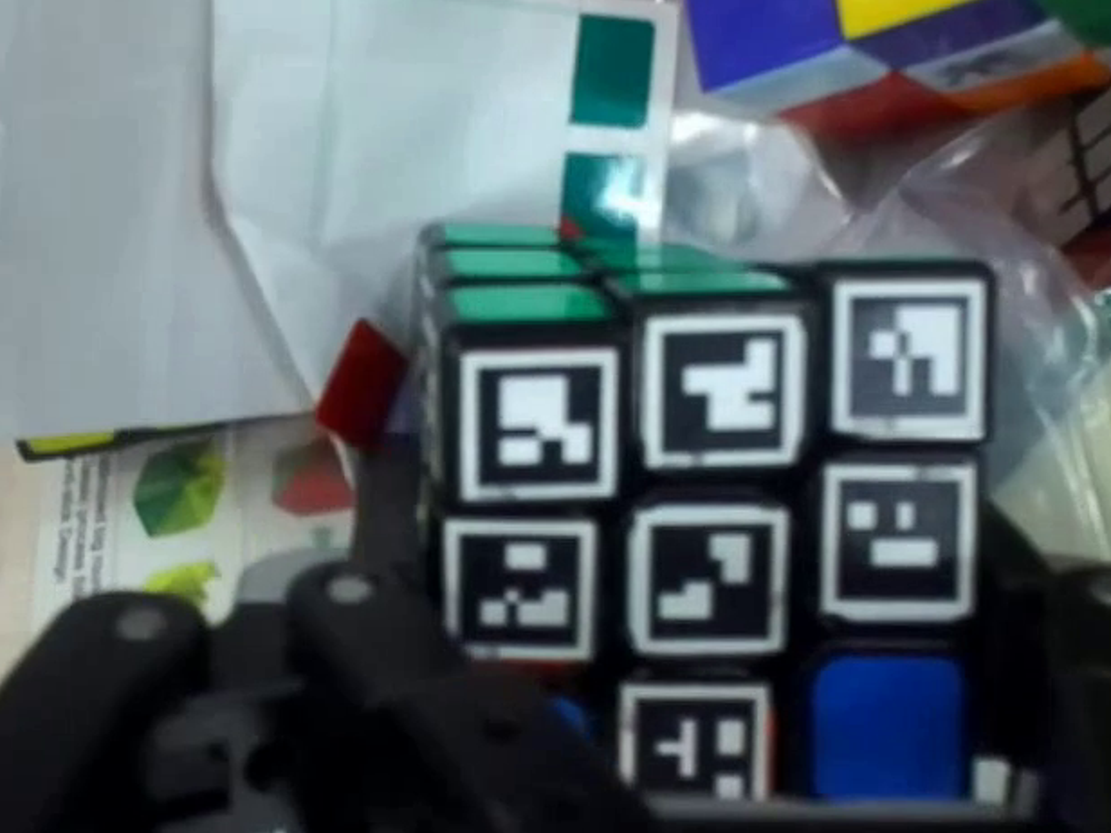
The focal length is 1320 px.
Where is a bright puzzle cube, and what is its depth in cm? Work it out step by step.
Position in the image: (709, 421)
Endpoints: (421, 508), (978, 519)
Size in pixels = sqrt((978 - 421)^2 + (519 - 508)^2) = 557 px
True size ≈ 5.6 cm
Depth = focal length * true size / size in pixels = 1320 * 5.6 / 557 = 13.3 cm
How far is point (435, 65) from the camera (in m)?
0.167
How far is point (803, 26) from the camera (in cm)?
15.2
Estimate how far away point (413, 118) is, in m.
0.166
